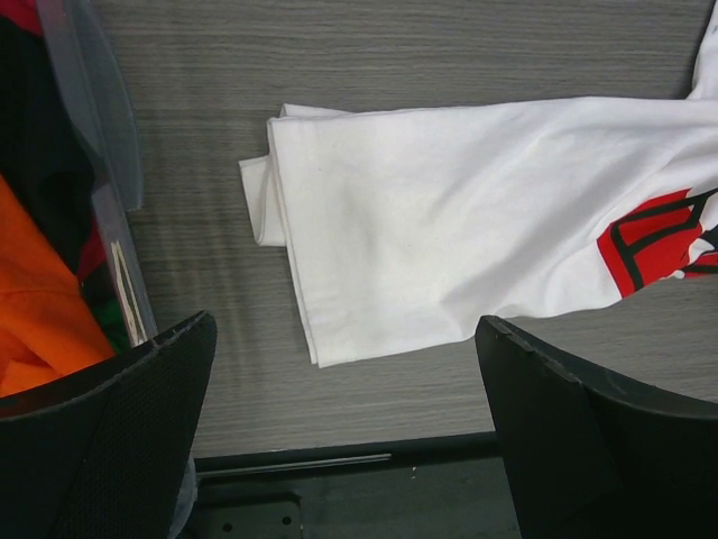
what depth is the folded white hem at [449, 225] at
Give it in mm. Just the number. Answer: 309
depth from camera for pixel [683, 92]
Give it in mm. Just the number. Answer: 329
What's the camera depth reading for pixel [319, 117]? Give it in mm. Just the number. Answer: 284
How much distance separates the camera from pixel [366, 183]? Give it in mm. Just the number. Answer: 296
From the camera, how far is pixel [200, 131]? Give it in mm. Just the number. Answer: 277
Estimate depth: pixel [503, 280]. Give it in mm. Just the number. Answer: 299
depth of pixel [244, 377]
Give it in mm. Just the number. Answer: 298
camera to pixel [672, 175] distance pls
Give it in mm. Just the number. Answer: 285
